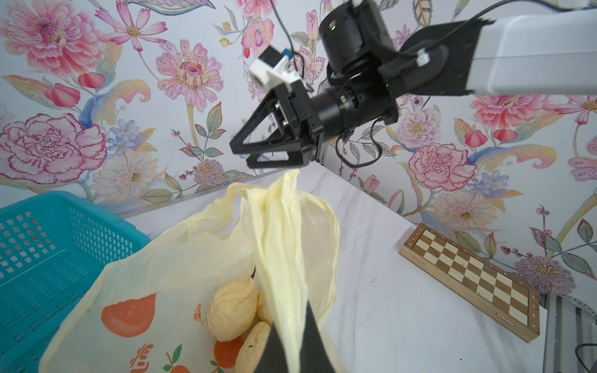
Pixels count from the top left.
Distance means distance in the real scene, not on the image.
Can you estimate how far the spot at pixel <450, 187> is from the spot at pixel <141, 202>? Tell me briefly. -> Estimated: 83.8 centimetres.
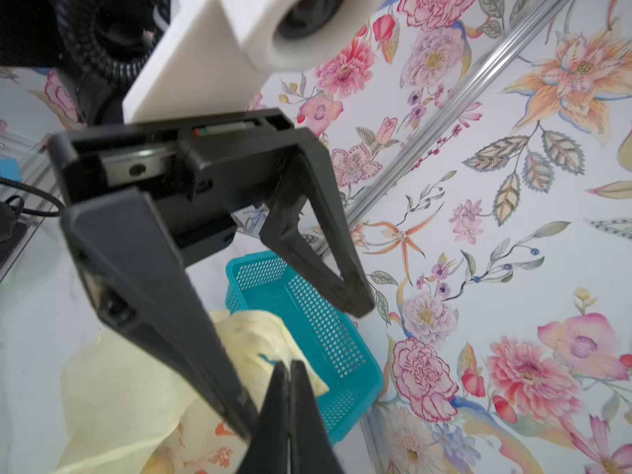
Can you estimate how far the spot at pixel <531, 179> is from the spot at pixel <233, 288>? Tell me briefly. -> Estimated: 61.3 centimetres.
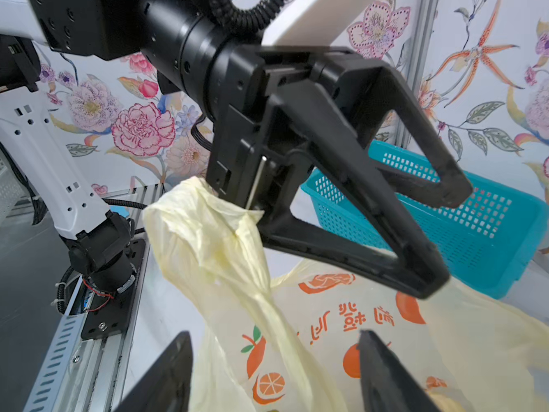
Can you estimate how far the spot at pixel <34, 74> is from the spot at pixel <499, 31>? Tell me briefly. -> Estimated: 78.3 centimetres.
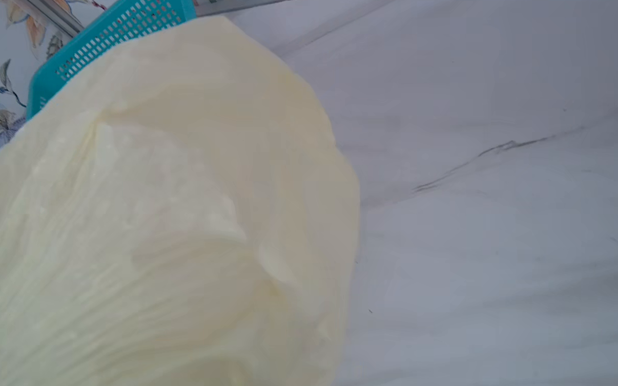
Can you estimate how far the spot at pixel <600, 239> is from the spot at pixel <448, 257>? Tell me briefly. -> Estimated: 10.7 centimetres.
